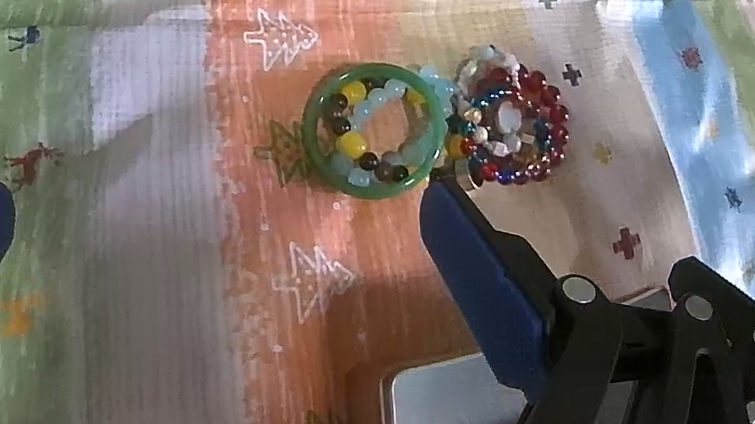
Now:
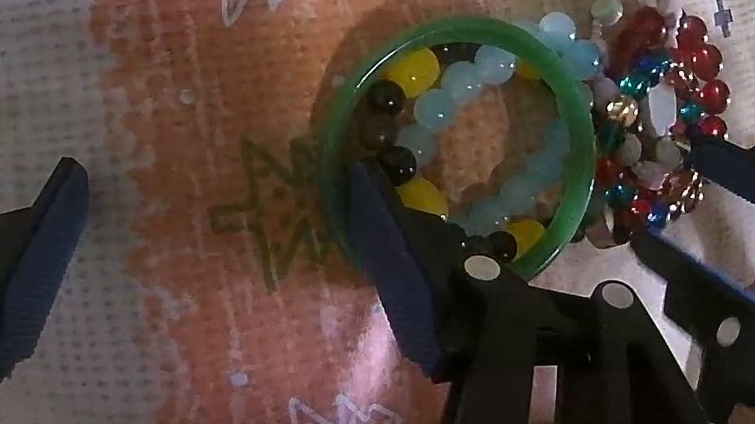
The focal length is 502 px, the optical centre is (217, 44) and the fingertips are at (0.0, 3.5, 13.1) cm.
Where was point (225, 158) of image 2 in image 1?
[262, 126]
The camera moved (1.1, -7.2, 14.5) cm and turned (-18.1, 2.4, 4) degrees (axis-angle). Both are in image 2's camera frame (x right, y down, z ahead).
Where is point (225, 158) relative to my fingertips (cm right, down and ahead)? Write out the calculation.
Same point in image 1: (262, 126)
Lens distortion: small
Without the rotation = (262, 126) rotated by (18.1, -2.4, -4) degrees = (241, -36)
Disparity in y = -36 - 158 = -194 px
Pixels from centre = -36 - 44 = -80 px
Depth = (focal length * move down - pixels from centre * move ahead) / disparity = (502 * (-7.2) - (-80) * 14.5) / (-194) = (-3614.4 - (-1160)) / (-194) = -2454.4 / (-194) = 12.7 cm
Right of the camera = (x - centre x) * depth / focal length = (225 - 217) * 12.7 / 502 = 0.2 cm
Down from the camera = (y - centre y) * depth / focal length = (158 - 44) * 12.7 / 502 = 2.9 cm
Offset = (right, down, depth) - fingertips = (0.2, 2.9, 12.7) - (0.0, 3.5, 13.1) = (0.2, -0.6, -0.4) cm
Would closing now pinch that exact spot? yes
